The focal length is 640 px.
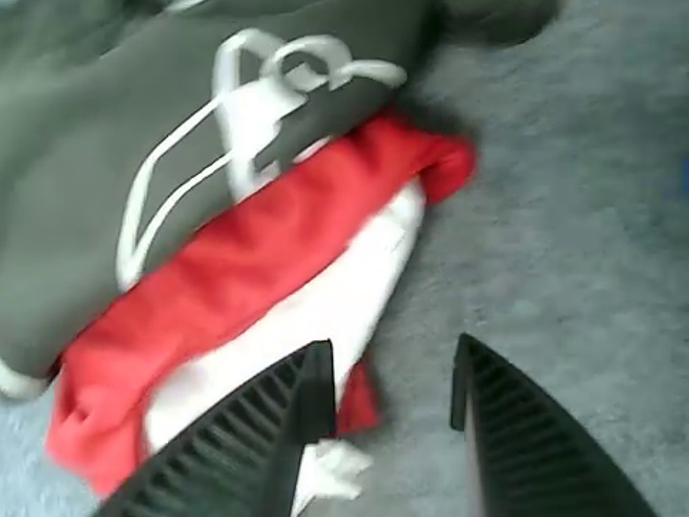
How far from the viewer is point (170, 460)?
9.6cm

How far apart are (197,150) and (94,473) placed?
0.142 metres

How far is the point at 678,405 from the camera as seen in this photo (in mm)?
257

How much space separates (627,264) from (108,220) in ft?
0.672

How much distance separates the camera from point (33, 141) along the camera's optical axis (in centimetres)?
24.4

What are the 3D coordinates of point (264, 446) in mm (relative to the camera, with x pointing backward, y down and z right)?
(-100, 29, -12)

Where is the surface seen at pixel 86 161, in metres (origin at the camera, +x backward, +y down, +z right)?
(-0.240, -0.036, -0.095)

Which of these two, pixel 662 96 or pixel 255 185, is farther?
pixel 662 96

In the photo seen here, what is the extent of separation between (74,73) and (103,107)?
0.018 metres

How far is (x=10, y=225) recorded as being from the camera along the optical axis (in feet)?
0.832

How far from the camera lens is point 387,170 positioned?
0.771ft

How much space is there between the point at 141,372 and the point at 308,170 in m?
0.100

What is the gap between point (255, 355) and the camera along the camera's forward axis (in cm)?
25.5

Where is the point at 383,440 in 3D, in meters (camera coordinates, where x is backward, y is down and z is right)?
(-0.288, 0.081, 0.018)

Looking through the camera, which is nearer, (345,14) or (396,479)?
(345,14)

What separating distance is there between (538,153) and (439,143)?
0.174 feet

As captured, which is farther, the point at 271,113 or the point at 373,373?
the point at 373,373

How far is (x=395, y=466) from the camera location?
286 mm

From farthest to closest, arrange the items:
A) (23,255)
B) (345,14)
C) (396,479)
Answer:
(396,479) → (23,255) → (345,14)

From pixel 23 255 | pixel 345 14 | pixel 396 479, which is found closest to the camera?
pixel 345 14

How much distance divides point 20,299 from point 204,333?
71mm

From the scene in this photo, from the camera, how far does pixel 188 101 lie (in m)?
0.230

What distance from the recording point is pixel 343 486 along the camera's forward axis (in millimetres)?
252
